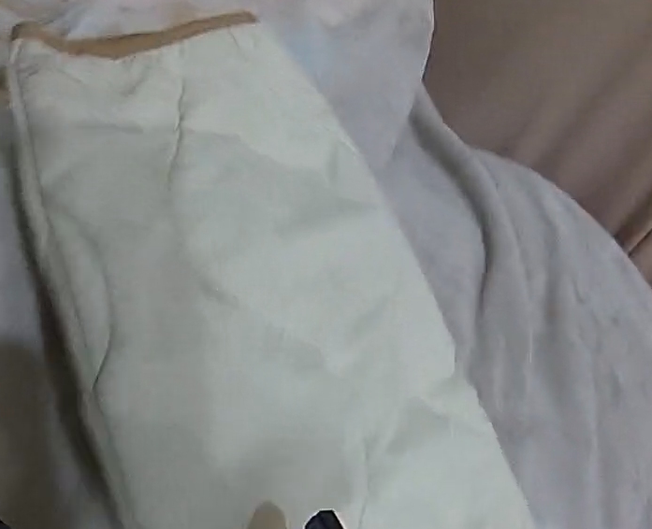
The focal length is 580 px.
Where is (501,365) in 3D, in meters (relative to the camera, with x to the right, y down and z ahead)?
(0.094, 0.048, 0.290)

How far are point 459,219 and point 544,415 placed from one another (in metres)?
0.119

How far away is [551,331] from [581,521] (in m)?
0.109

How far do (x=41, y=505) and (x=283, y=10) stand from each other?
0.243m

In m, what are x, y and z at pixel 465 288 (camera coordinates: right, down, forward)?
(0.075, 0.010, 0.302)

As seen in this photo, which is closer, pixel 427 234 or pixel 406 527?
pixel 406 527

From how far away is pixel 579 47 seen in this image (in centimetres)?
39.0

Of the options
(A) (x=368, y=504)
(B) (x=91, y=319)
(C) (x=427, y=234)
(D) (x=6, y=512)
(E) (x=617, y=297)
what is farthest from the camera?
(E) (x=617, y=297)

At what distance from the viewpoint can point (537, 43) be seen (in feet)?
1.329

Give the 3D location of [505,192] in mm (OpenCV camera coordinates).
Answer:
(125, -52, 382)

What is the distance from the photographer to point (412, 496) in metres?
0.168

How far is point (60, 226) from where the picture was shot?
0.139m

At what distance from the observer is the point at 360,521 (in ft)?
0.495

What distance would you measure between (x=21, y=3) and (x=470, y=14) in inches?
13.69

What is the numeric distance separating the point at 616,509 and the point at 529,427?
10.2cm

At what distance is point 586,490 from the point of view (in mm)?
291

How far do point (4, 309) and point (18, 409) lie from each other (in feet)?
0.086

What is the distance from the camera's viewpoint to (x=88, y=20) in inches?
8.18

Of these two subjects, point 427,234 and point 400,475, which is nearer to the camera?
point 400,475

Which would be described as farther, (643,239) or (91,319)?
(643,239)

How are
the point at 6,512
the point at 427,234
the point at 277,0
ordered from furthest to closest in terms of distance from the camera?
1. the point at 427,234
2. the point at 277,0
3. the point at 6,512

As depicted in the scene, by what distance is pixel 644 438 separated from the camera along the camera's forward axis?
0.344 meters

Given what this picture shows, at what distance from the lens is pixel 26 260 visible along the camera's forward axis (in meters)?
0.137
